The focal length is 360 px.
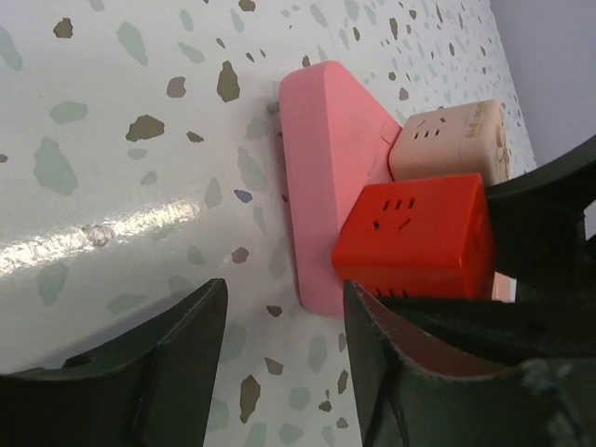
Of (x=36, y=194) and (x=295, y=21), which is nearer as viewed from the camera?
(x=36, y=194)

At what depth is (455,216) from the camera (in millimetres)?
151

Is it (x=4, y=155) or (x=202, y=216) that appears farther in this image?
(x=202, y=216)

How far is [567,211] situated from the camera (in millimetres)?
170

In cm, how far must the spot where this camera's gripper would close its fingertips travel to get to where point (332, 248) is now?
4.4

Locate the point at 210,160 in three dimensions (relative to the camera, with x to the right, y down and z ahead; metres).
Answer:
(-0.047, -0.033, 0.183)

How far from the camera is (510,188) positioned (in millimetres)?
178

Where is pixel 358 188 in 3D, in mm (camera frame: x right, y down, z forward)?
(30, -21, 197)

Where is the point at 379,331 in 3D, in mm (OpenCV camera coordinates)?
(19, 26, 89)

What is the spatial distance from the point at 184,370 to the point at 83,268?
2.78 inches

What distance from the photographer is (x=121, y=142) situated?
15.4 centimetres

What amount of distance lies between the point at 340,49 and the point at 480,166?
5.89 inches

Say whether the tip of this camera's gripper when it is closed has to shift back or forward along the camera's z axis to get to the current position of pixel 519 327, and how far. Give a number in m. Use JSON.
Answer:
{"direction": "back", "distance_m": 0.026}

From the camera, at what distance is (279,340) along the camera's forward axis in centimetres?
19.2

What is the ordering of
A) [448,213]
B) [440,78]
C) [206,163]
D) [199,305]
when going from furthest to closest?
[440,78] → [206,163] → [448,213] → [199,305]

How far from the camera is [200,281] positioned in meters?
0.17

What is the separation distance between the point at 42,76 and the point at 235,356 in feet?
0.46

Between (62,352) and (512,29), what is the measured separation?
2.571ft

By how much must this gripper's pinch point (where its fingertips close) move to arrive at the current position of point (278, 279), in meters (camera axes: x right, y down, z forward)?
(-0.006, 0.005, 0.051)

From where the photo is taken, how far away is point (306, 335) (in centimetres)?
20.5

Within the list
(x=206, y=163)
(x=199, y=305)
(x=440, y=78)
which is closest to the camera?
(x=199, y=305)

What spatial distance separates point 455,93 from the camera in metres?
0.43

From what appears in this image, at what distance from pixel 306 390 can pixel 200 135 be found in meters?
0.15

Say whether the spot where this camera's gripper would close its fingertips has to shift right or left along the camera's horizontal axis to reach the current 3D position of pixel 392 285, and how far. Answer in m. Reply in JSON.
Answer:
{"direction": "right", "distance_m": 0.047}

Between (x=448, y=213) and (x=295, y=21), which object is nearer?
(x=448, y=213)

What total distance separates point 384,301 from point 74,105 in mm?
154

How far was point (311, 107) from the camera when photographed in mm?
182
